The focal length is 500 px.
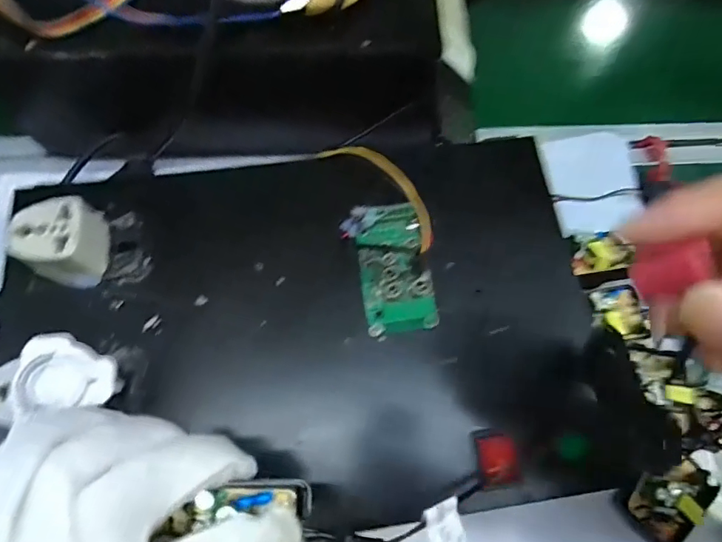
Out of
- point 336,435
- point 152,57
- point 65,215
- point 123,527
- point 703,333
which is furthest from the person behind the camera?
point 336,435

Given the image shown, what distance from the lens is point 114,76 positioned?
32.9 centimetres

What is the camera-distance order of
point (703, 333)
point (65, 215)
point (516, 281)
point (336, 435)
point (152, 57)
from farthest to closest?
point (336, 435)
point (516, 281)
point (152, 57)
point (65, 215)
point (703, 333)

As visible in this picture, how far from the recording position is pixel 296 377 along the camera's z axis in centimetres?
47.7

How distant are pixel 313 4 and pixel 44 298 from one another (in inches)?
9.19

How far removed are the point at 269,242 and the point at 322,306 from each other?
0.079 metres

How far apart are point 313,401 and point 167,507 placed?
0.326m

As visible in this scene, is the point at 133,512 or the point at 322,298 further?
the point at 322,298

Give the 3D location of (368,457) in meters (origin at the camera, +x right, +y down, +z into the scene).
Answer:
(0.007, 0.174, 0.464)

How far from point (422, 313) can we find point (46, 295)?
22.1 cm

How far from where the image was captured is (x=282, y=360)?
0.477m

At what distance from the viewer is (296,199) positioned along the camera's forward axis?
0.467 m

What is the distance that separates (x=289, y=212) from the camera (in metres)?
0.468

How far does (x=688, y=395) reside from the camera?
302 mm

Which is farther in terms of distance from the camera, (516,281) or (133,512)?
(516,281)

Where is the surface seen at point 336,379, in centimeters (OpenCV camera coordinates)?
(-2.3, 10.4, 47.8)

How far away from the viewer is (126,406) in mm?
278

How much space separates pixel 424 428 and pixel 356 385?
75 millimetres

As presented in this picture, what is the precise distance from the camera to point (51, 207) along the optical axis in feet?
0.931

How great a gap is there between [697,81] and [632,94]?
0.085m

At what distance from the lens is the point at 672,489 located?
0.285 m

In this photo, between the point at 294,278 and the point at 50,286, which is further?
the point at 294,278

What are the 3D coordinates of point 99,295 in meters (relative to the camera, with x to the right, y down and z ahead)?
(-0.153, 0.015, 0.303)
